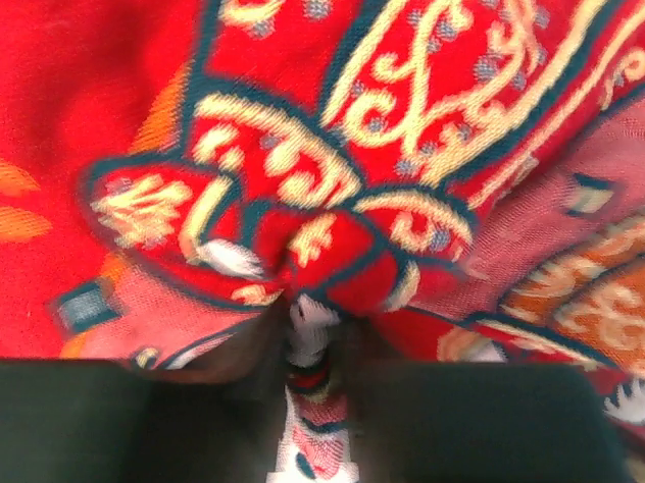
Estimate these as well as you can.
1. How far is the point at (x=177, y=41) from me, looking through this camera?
Approx. 90 millimeters.
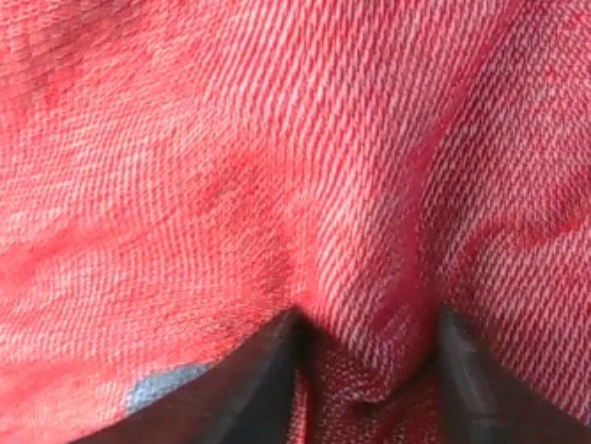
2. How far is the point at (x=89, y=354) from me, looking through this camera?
Approx. 164 millimeters.
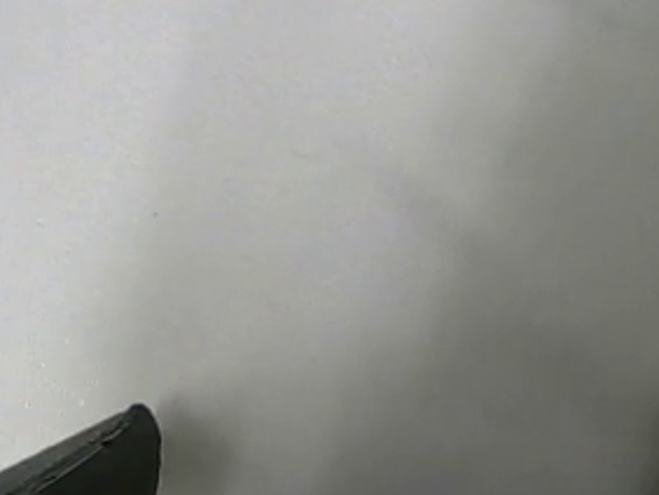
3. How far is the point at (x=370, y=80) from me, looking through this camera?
Approx. 155 millimeters.
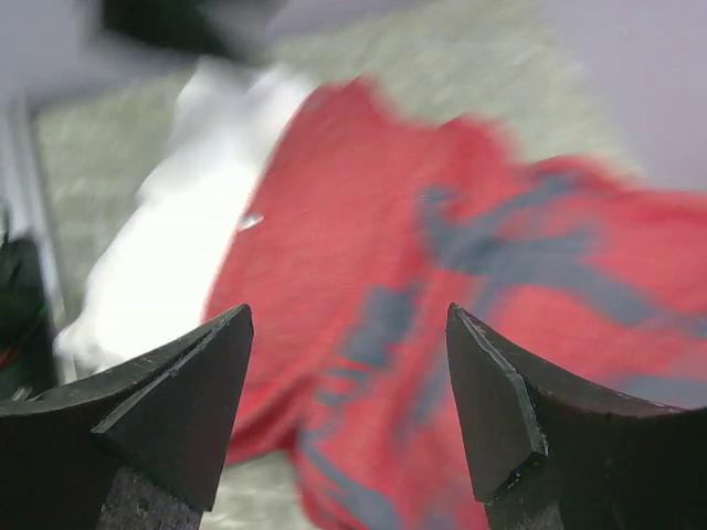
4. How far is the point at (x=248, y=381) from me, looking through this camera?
Approx. 297 millimeters.
